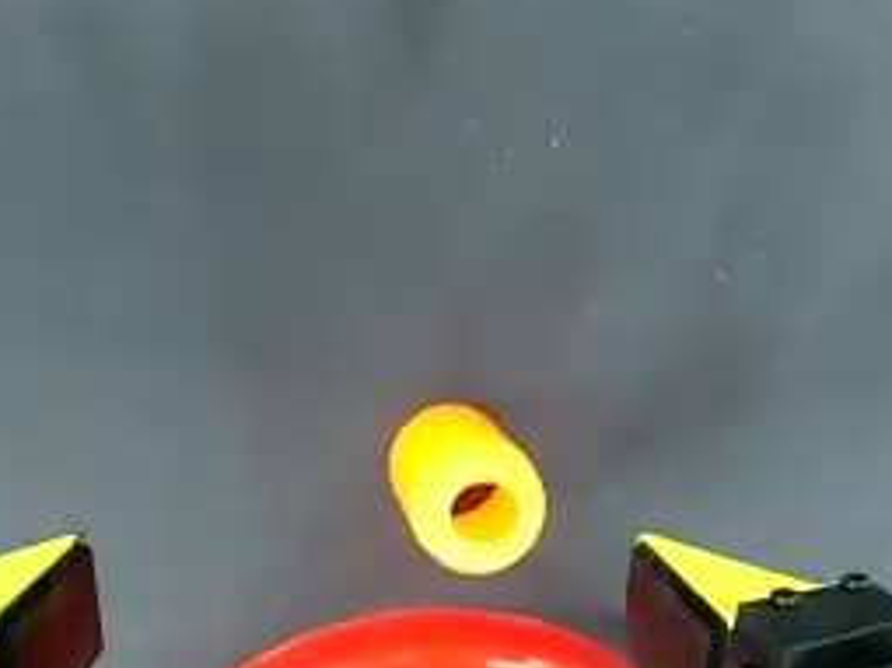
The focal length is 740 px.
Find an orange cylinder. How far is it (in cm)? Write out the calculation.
Position in the image: (473, 498)
Opposite edges: (415, 534), (513, 446)
Apparent size = √((513 - 415)² + (534 - 446)²) = 132 px
Real size ≈ 2.7 cm
Distance from the camera = focal length · real size / apparent size = 740 · 2.7 / 132 = 15.1 cm
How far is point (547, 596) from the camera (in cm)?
19.2
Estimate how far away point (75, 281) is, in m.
0.19
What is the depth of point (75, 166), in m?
0.19
